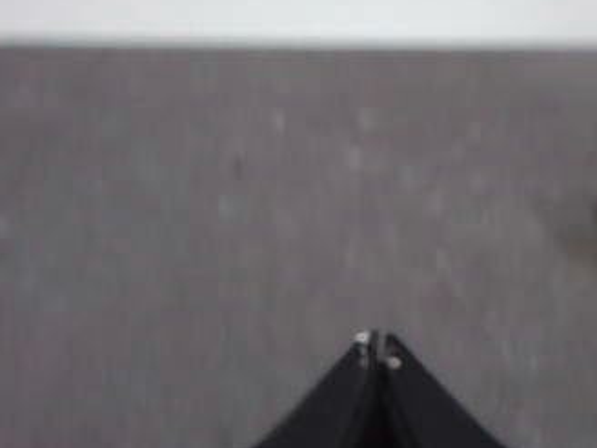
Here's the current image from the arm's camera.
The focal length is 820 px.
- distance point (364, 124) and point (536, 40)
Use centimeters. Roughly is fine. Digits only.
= 26
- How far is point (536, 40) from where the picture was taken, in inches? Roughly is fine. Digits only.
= 30
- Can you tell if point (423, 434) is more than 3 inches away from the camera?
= Yes
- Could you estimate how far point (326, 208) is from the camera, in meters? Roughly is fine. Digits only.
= 0.48
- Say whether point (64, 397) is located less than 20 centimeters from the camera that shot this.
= No
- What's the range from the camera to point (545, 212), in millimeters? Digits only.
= 482
